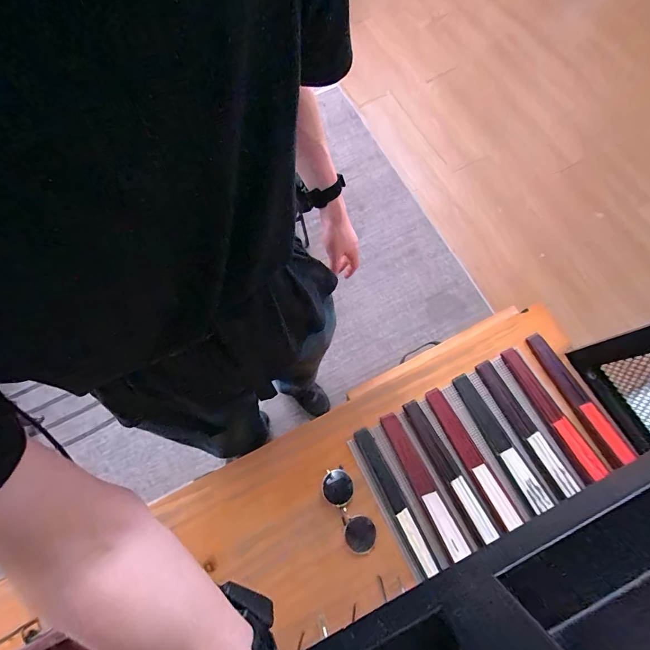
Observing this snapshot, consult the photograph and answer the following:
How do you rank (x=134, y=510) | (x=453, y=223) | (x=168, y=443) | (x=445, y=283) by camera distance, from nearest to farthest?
(x=134, y=510)
(x=168, y=443)
(x=445, y=283)
(x=453, y=223)

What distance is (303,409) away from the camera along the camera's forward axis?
1333 mm

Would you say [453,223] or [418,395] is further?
[453,223]

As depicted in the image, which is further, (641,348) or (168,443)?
(168,443)

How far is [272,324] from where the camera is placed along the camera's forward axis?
45.1 cm

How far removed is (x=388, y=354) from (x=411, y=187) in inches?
40.79

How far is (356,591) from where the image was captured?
1.586 feet

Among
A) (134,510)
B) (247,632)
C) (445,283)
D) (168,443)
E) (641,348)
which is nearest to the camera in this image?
(134,510)

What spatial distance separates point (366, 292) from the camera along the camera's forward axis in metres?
1.537

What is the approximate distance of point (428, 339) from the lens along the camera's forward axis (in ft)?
4.629

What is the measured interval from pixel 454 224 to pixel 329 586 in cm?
171.8

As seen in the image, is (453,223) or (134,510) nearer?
(134,510)

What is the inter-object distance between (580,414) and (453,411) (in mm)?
201

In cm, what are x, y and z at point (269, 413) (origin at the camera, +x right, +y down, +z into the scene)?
(-22.7, 35.8, 136.0)

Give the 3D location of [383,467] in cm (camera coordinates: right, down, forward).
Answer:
(9.5, 23.0, 54.2)

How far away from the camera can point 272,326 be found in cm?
45.2

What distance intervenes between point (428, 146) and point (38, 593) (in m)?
2.153

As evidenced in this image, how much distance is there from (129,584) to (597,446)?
63.0 cm

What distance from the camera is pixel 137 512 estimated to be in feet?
0.942

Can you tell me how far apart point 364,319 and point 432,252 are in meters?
0.480

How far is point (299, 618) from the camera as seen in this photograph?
1.567 feet

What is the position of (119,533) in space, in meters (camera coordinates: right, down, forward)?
(-0.164, 0.165, 0.266)

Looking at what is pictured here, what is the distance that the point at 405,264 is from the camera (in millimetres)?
1575
